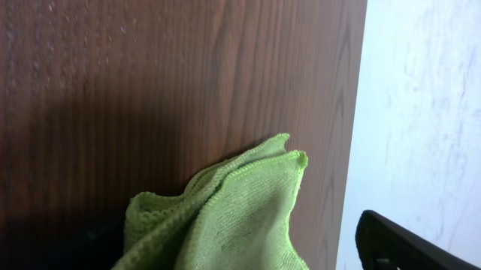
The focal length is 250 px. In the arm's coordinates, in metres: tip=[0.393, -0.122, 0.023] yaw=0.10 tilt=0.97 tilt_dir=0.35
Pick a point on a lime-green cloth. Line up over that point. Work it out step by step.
Lime-green cloth: at (249, 201)
Going straight down, the gripper lands at: (197, 203)
Error right in the image ≈ 0.039 m
Error up in the image ≈ -0.016 m
Image right, in the arm's axes = (cos(yaw), sin(yaw)) = (cos(0.10), sin(0.10)) = (0.995, 0.100)
Image up, in the arm's axes = (-sin(yaw), cos(yaw)) = (-0.100, 0.995)
Move = error right × image right + error up × image up = 0.039 × (0.995, 0.100) + (-0.016) × (-0.100, 0.995) = (0.040, -0.012) m
Goal = tip + move = (0.393, -0.122) + (0.040, -0.012) = (0.433, -0.134) m
Length of the move = √(0.040² + (-0.012)²) = 0.042 m
Lined up already (within 0.02 m)? 0.042 ≥ 0.02, so no
